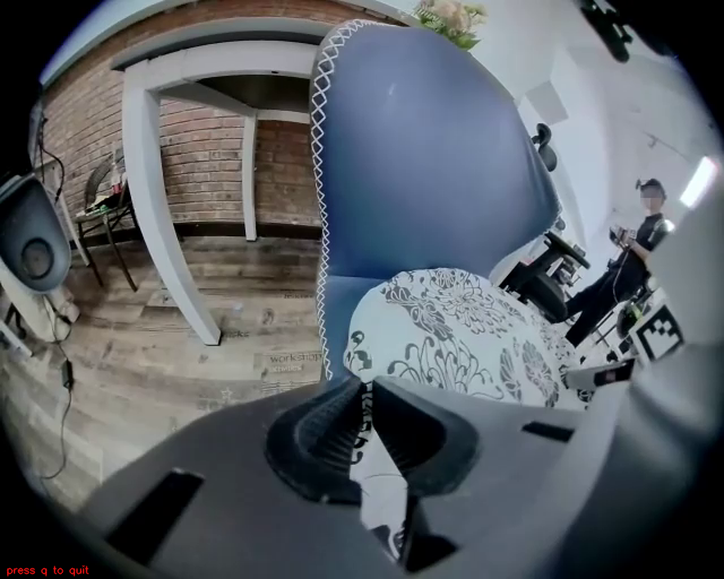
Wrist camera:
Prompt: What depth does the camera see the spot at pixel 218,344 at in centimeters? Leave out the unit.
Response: 33.3

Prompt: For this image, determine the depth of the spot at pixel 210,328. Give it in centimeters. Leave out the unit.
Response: 31.1

